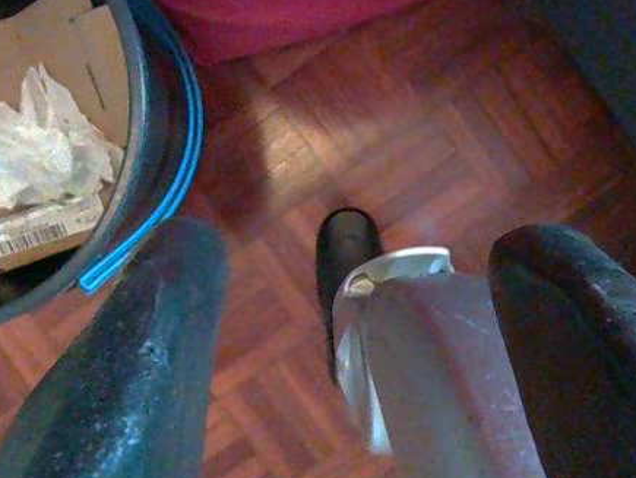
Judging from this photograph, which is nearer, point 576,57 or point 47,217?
point 47,217

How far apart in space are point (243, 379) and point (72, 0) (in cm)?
40.7

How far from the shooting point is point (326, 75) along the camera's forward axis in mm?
611

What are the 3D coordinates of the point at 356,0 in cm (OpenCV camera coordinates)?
(3.4, -21.6, 52.6)

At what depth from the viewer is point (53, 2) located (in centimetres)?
44.5

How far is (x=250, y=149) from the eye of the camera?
0.621m

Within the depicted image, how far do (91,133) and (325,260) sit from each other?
0.258m

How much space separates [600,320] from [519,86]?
1.932ft

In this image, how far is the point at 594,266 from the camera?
0.258 ft

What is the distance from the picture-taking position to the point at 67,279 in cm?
35.3

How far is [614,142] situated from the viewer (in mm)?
609

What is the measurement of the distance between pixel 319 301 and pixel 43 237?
0.921 ft

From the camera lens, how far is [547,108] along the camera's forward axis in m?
0.608

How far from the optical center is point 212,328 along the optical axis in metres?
0.083

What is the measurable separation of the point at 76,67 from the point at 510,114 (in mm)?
420

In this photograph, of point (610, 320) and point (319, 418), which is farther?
point (319, 418)

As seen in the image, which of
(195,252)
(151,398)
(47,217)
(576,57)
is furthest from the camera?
(576,57)

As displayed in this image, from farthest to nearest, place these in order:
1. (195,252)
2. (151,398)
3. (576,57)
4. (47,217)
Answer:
(576,57) > (47,217) > (195,252) > (151,398)

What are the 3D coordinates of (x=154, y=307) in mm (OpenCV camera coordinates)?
(-19, 8, 69)

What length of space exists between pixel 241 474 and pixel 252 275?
222 millimetres

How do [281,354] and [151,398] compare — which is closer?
[151,398]

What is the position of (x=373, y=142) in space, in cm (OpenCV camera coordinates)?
(5.7, -10.1, 61.7)

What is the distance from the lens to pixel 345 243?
59.6cm
